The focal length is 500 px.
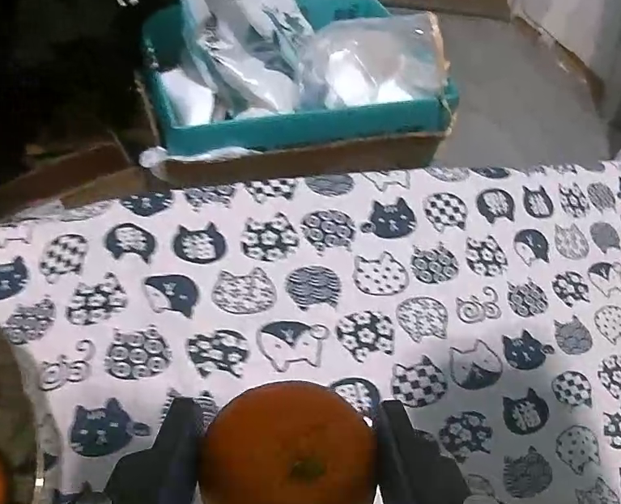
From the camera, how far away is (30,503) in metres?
0.22

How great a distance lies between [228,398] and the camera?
292 mm

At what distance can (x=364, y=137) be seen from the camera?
0.56 metres

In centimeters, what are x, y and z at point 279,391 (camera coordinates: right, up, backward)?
(-0.7, -3.2, -11.2)

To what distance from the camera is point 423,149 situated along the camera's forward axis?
621 millimetres

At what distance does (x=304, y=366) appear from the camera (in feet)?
1.03

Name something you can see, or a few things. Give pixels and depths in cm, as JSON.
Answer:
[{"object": "glossy orange", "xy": [289, 470], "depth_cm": 9.6}]

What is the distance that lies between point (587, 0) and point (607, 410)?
169.7 cm

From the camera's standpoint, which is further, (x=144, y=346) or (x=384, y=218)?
(x=384, y=218)

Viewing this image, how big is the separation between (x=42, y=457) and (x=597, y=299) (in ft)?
1.48

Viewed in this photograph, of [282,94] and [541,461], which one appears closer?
[541,461]

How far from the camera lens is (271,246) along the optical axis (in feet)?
1.20

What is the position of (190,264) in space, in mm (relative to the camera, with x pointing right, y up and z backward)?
(-84, -8, -343)

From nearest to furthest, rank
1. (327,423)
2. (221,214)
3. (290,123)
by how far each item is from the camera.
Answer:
(327,423) < (221,214) < (290,123)

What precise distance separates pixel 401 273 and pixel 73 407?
0.25m

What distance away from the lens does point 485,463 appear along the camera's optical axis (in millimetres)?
296

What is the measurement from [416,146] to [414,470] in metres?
0.56

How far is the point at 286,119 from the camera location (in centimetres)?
50.2
